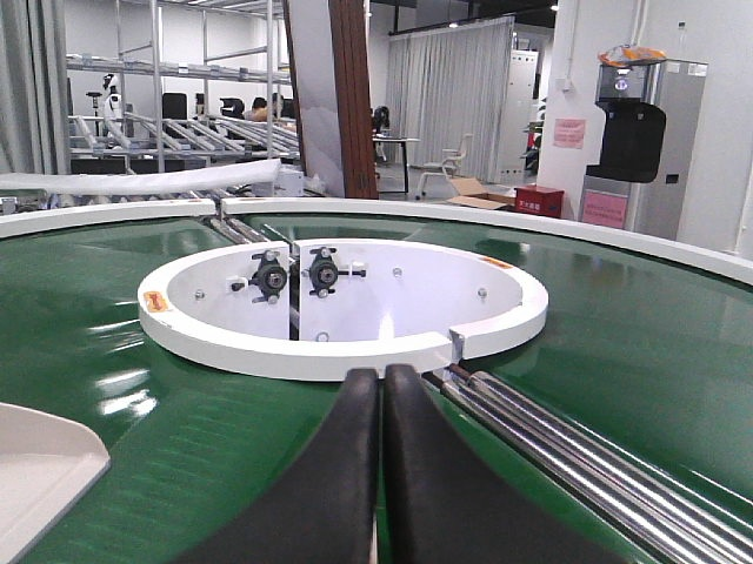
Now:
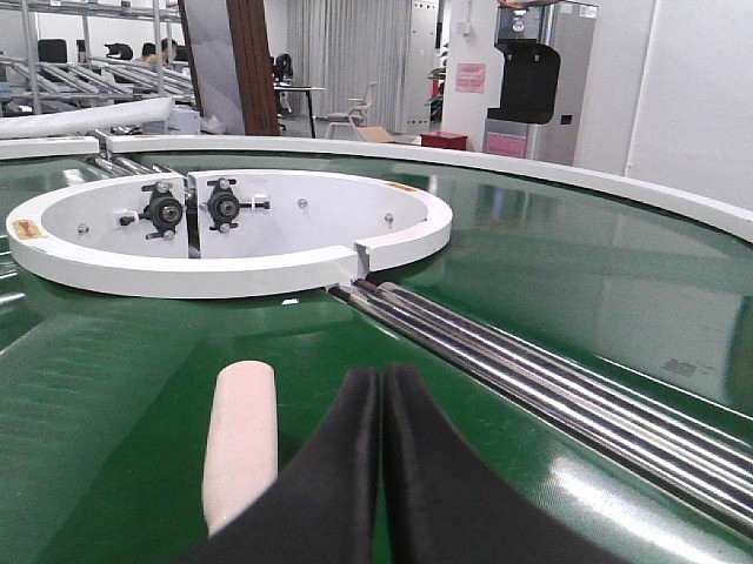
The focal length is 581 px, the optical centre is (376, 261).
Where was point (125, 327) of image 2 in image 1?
[236, 406]
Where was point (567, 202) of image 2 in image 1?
[670, 281]
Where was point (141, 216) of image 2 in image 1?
[250, 282]
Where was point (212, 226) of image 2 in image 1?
[312, 290]
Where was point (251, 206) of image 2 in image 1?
[348, 273]
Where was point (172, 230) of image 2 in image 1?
[276, 295]
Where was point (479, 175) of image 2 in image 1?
[575, 245]
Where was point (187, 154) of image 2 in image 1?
[291, 216]
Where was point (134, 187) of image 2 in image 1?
[246, 255]
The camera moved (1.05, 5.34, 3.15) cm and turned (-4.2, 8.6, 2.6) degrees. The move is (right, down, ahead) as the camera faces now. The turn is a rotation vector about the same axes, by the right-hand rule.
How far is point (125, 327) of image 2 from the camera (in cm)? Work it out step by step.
In image 1: (236, 406)
Lens distortion: small
Without the rotation = (236, 406) rotated by (4.2, -8.6, -2.6) degrees = (149, 376)
Disparity in y = 376 - 327 = 49 px
Pixels from centre = 376 - 261 = 115 px
Depth = (focal length × move down - pixels from centre × move ahead) / disparity = (581 × 5.34 - 115 × 3.15) / 49 = (3102.54 - 362.25) / 49 = 2740.29 / 49 = 55.9 cm
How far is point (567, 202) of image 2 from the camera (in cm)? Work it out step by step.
In image 1: (670, 281)
Lens distortion: small
Without the rotation = (670, 281) rotated by (4.2, -8.6, -2.6) degrees = (567, 228)
Disparity in y = 228 - 202 = 26 px
Pixels from centre = 228 - 261 = -33 px
Depth = (focal length × move down - pixels from centre × move ahead) / disparity = (581 × 5.34 - (-33) × 3.15) / 26 = (3102.54 - (-103.95)) / 26 = 3206.49 / 26 = 123.3 cm
